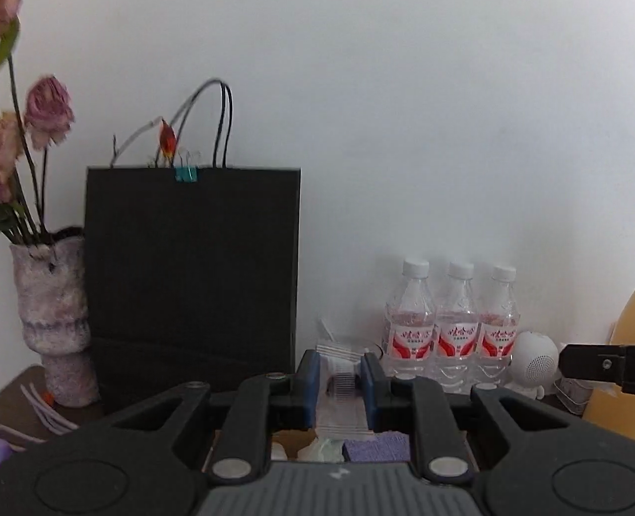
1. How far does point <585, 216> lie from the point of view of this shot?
45.6 cm
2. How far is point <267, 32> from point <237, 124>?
12.9 cm
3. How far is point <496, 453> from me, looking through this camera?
6.5 cm
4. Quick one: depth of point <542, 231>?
46.2 cm
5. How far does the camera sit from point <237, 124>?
43.6 cm
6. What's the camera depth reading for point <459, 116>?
43.1 cm
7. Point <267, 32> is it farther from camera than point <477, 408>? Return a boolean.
true
